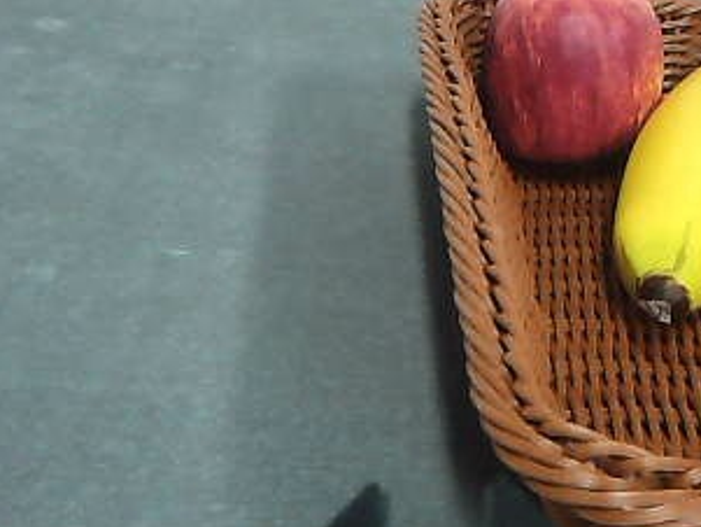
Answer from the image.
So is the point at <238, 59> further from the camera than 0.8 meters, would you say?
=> No
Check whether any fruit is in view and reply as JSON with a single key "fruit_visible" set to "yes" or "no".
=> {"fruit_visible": "yes"}
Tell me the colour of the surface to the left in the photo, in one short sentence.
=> The surface is grey.
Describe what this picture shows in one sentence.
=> A brown woven basket holding a red apple and a yellow banana sits on a grey surface, partly cut off by the right edge of the picture.
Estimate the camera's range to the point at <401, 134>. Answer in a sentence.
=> The point at <401, 134> sits about 0.452 meters away.
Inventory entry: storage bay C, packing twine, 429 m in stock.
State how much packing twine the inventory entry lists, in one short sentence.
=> The entry lists 429 m of packing twine.
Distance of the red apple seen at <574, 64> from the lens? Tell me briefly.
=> 0.372 meters or so.
